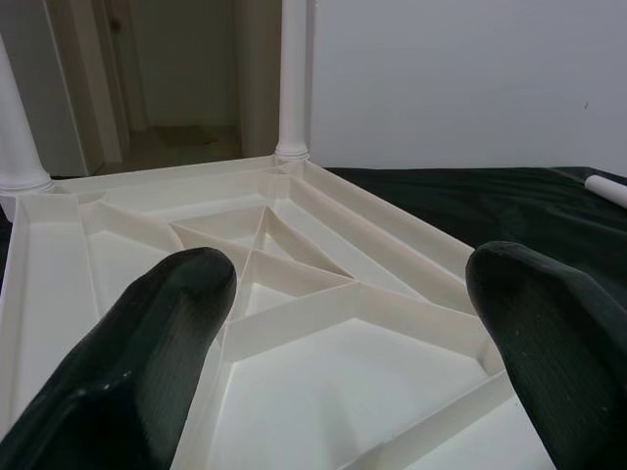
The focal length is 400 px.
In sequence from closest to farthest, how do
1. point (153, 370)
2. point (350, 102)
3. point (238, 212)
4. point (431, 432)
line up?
point (153, 370)
point (431, 432)
point (238, 212)
point (350, 102)

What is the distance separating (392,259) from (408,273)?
23mm

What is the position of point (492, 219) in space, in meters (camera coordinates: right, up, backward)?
(0.222, 0.017, -0.500)

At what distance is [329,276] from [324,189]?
8.03 inches

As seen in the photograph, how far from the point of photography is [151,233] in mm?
378

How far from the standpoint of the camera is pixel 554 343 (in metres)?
0.07

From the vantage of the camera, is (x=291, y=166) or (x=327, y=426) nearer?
(x=327, y=426)

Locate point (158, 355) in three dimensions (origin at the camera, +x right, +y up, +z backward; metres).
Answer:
(-0.025, -0.019, -0.062)

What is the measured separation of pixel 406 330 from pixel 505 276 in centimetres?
21.3

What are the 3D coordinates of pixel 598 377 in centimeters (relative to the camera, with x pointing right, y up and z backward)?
(4.2, -2.2, -5.9)

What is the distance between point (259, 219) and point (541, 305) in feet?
1.23

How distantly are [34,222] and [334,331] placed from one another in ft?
1.01

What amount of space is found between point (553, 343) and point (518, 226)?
46.9 cm

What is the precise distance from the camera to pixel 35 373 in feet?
0.74

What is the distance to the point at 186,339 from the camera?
0.243ft

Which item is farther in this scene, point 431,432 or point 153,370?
point 431,432

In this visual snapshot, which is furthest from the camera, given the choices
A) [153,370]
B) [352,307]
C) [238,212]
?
[238,212]

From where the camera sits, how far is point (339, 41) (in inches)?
21.10

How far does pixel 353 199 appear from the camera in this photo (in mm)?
451

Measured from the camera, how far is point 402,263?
34.9 centimetres

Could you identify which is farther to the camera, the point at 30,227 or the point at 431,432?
the point at 30,227

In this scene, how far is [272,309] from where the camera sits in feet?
0.86

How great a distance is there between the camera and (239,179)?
48.0 centimetres
